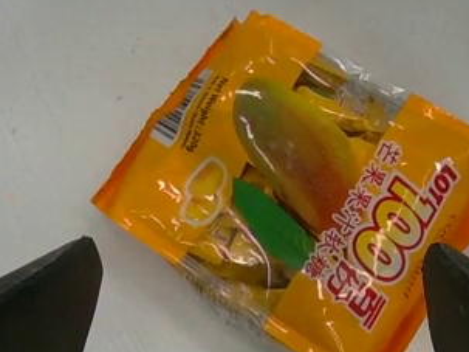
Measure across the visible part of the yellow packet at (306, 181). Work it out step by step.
Actual span ~ 13.0 cm
Endpoints: (228, 313), (369, 77)
Span in pixels = sqrt((369 - 228)**2 + (313 - 77)**2) = 275 px
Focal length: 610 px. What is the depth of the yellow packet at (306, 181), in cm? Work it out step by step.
Distance from the camera = focal length * actual span / span in pixels = 610 * 13.0 / 275 = 28.8 cm
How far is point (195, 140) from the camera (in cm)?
30.4
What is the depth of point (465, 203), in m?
0.27
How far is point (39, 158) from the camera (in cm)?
35.7
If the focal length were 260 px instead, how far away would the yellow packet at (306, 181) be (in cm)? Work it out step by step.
Distance from the camera = focal length * actual span / span in pixels = 260 * 13.0 / 275 = 12.3 cm
